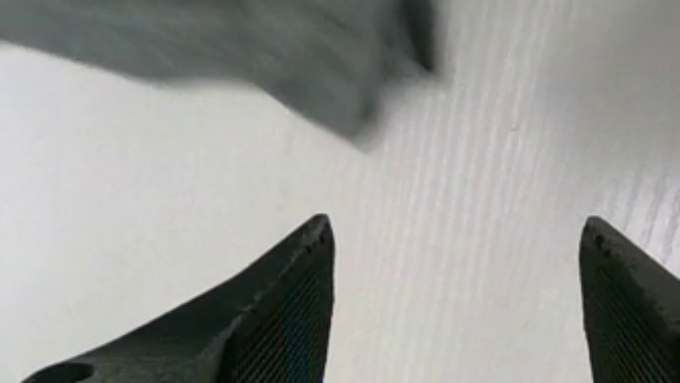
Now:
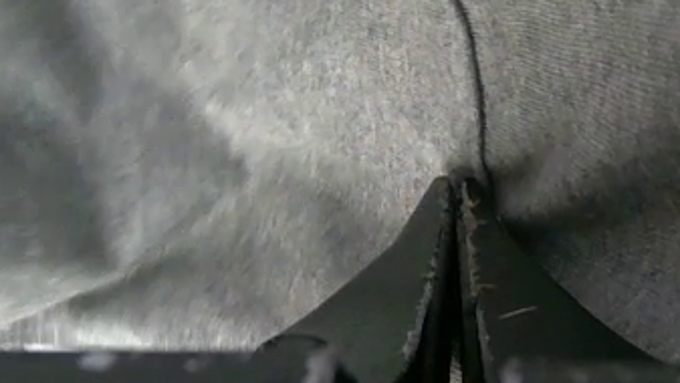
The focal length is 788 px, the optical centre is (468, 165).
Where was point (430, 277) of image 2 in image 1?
on the gripper
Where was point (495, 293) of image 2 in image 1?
on the gripper
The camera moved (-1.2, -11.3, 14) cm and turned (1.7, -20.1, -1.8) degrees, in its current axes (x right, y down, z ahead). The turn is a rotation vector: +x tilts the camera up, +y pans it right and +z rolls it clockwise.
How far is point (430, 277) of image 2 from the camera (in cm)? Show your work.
Same point in image 1: it moves with the camera, so can't triangulate
Depth ≈ 11.2 cm
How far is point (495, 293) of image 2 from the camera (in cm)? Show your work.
Same point in image 1: it moves with the camera, so can't triangulate
Depth ≈ 10.9 cm
